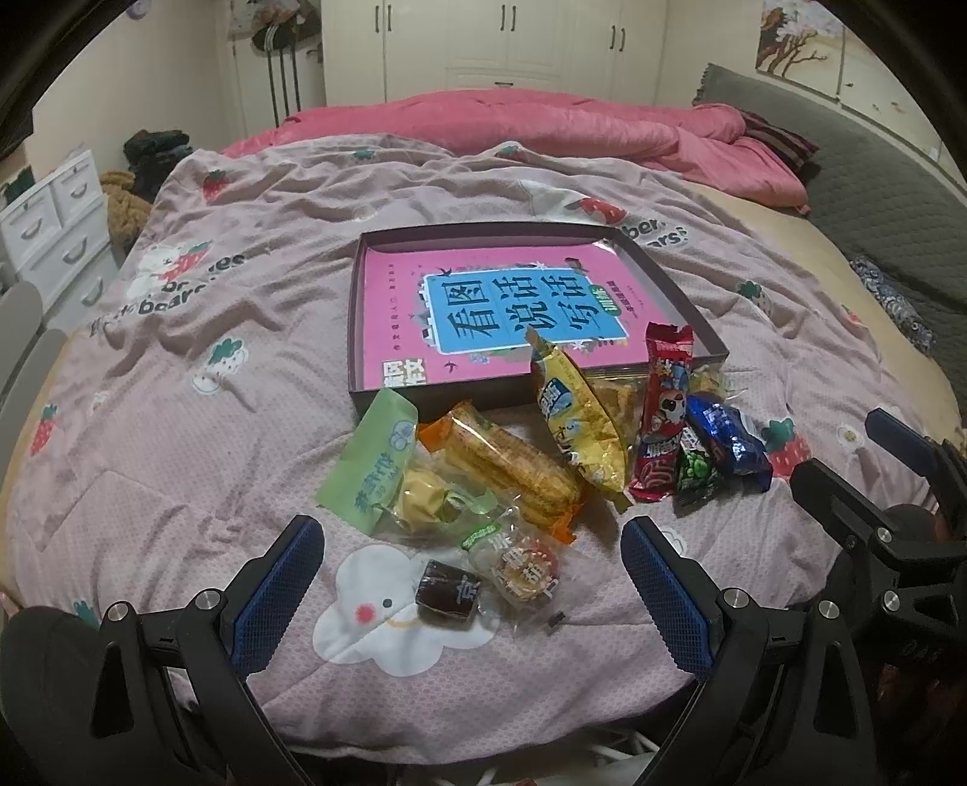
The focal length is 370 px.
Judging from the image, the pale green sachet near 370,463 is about 3 inches long.
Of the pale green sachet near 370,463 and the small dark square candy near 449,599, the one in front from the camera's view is the small dark square candy.
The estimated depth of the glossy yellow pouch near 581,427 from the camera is 8 inches.
